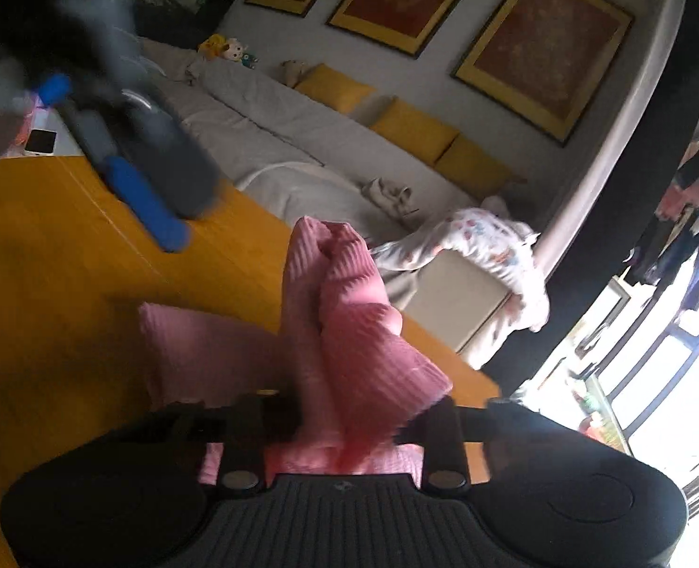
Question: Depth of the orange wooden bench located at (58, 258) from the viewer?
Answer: 19.6 centimeters.

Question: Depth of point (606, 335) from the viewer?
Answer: 311.1 centimeters.

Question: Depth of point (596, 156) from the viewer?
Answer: 95.5 centimeters.

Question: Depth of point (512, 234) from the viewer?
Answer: 89.6 centimeters.

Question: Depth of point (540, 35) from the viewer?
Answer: 130.2 centimeters.

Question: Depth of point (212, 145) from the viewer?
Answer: 118.6 centimeters.

